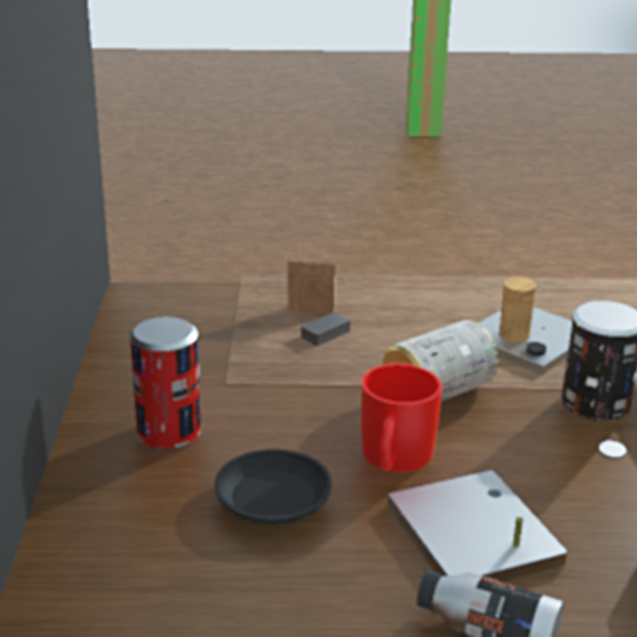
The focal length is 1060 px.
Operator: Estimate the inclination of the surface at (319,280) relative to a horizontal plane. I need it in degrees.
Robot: 90
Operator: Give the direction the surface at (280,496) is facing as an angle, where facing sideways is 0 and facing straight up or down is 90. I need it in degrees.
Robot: 90
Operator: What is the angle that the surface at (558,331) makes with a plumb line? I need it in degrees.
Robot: 90
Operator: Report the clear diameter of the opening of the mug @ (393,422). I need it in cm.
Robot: 7.2
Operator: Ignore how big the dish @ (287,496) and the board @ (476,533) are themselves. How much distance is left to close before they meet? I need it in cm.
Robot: 5.3
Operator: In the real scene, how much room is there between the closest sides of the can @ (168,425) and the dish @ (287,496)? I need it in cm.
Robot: 6.8
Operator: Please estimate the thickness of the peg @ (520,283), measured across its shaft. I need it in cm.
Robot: 3.8
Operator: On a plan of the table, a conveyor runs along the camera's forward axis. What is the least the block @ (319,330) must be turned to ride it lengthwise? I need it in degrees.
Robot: 45
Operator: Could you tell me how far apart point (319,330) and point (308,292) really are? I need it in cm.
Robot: 7.9
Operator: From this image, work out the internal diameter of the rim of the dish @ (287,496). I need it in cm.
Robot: 10.2
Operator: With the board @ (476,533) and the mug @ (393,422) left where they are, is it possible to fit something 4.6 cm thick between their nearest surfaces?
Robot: no
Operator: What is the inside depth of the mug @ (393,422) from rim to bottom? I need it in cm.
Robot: 7.3
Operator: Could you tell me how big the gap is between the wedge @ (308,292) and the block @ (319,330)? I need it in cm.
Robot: 2.6
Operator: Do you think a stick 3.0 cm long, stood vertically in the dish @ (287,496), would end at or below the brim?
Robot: no
